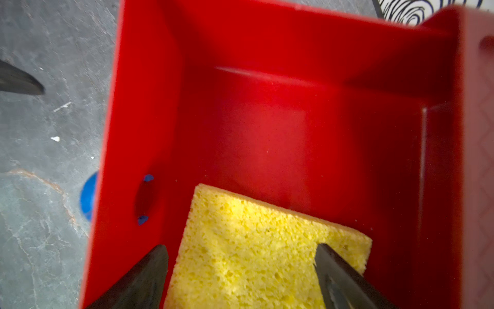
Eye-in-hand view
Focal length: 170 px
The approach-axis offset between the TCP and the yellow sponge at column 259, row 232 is 26 mm.
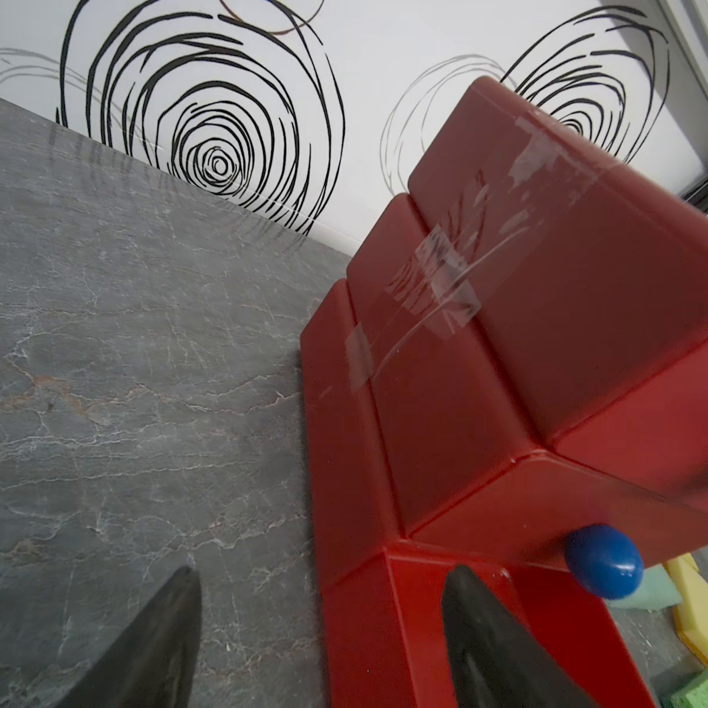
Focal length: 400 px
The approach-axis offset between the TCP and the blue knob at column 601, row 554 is 59 mm.
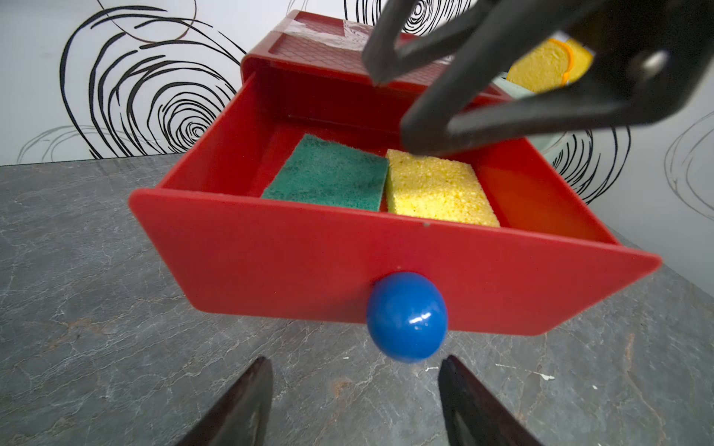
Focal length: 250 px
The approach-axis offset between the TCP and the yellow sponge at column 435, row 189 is 101 mm.
